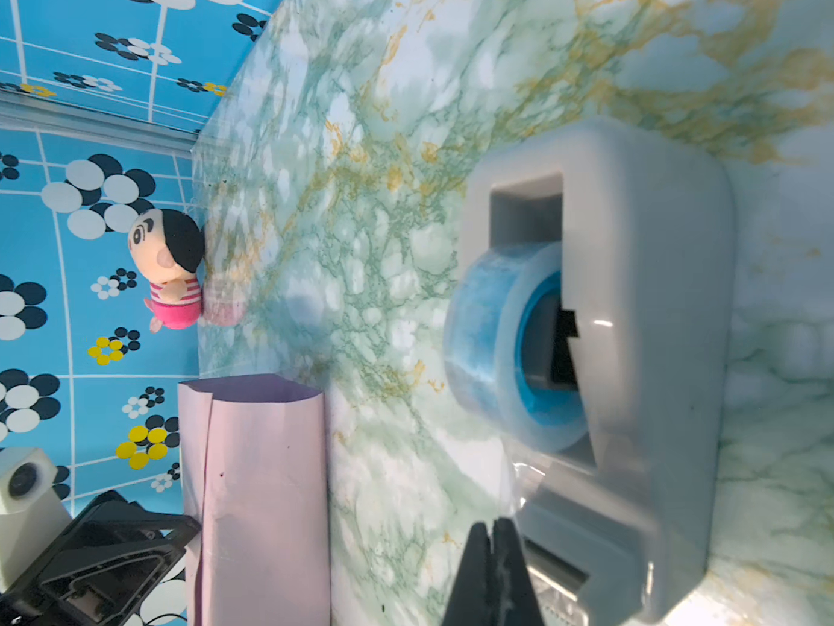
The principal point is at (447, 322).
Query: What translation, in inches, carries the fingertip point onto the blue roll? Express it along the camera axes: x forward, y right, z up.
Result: -0.5, 0.1, 1.8
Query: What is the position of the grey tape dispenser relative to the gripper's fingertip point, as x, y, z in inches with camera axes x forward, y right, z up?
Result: -0.4, 1.4, 1.6
